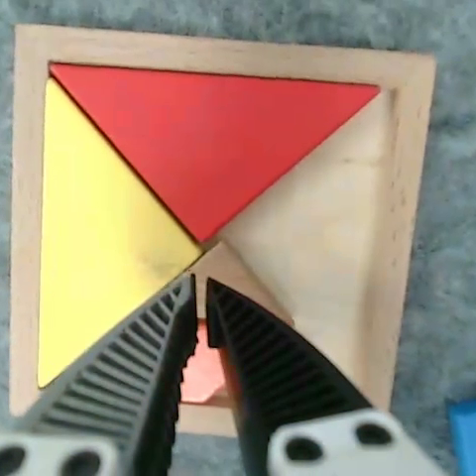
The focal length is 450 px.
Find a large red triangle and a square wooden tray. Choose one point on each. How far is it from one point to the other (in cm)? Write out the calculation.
Large red triangle: pixel (214, 139), depth ≈ 13.2 cm
Square wooden tray: pixel (413, 198), depth ≈ 13.4 cm
Gap in the image plane ≈ 6.2 cm
Depth gap = 13.4 - 13.2 = 0.2 cm
Straight-line distance = sqrt(gap in the image plane^2 + depth gap^2) = sqrt(6.2^2 + 0.2^2) = 6.2 cm
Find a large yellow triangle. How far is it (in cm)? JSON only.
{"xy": [95, 238], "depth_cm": 13.7}
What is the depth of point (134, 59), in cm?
13.1
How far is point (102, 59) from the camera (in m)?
0.13
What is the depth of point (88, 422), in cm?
7.9
